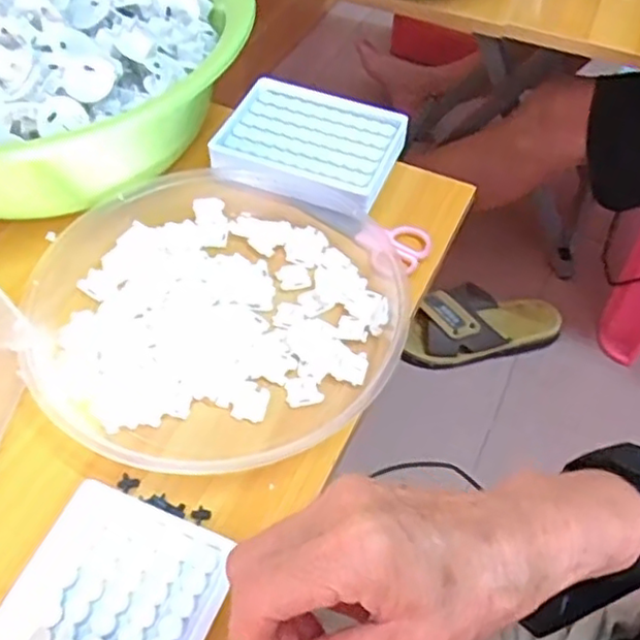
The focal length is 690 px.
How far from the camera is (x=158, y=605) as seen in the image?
1.124 feet

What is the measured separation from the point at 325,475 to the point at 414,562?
16.9 centimetres

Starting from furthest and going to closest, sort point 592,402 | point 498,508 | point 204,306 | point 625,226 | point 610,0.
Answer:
point 592,402, point 625,226, point 610,0, point 204,306, point 498,508

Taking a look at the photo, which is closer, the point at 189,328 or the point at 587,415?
the point at 189,328

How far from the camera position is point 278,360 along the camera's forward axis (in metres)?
0.437

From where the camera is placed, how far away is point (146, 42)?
0.491 m

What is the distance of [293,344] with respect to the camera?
44.5cm

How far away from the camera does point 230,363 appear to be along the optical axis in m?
0.436

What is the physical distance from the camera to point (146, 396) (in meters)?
0.418

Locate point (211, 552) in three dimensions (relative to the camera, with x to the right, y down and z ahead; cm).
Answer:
(-5.7, 12.1, 35.9)

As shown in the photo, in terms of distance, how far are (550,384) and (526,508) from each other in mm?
824

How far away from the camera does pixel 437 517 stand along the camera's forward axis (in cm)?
24.9

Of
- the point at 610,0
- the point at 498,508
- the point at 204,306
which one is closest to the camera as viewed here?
the point at 498,508

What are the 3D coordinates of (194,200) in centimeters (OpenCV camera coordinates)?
(-9.2, -8.8, 50.6)

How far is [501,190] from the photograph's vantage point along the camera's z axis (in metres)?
0.953

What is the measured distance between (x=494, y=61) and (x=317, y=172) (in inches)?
20.57

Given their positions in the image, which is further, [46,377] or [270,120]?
[270,120]

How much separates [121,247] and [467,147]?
57.1 cm

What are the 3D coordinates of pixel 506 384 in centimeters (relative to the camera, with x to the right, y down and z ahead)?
(28.3, 9.8, 105.2)

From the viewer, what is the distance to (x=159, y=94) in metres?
0.472

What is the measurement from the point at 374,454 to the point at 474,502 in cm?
79.2

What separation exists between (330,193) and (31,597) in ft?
1.036

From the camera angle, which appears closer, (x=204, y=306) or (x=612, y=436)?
(x=204, y=306)
